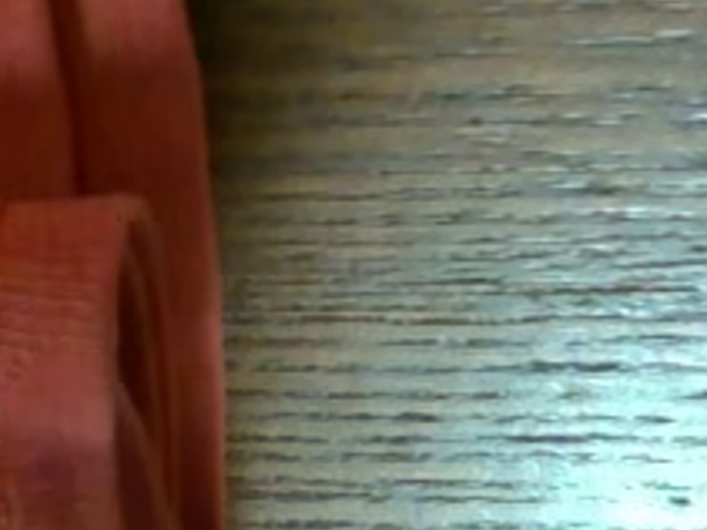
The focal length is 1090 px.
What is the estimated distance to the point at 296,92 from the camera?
0.076m

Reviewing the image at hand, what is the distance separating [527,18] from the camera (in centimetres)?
7.5

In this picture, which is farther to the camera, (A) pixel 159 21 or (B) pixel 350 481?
(B) pixel 350 481

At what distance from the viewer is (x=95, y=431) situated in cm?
6.6

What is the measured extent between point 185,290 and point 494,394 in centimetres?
2.6

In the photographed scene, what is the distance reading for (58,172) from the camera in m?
0.072

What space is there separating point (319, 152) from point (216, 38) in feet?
0.036

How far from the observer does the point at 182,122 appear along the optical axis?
0.073 meters

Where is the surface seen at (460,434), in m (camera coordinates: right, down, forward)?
(0.008, 0.013, 0.089)

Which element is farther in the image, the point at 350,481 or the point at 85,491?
the point at 350,481

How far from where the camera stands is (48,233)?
66mm

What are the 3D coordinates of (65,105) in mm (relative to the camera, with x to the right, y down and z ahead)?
(-19, -11, 71)

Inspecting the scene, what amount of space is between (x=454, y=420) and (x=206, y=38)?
36 mm

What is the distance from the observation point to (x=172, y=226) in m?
0.076

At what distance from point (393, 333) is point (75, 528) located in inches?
1.13

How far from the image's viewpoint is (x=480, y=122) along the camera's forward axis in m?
0.078

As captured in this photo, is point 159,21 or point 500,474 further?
point 500,474

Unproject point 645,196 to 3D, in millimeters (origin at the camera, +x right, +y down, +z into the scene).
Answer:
(19, -4, 81)

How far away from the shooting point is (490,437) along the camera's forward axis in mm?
89
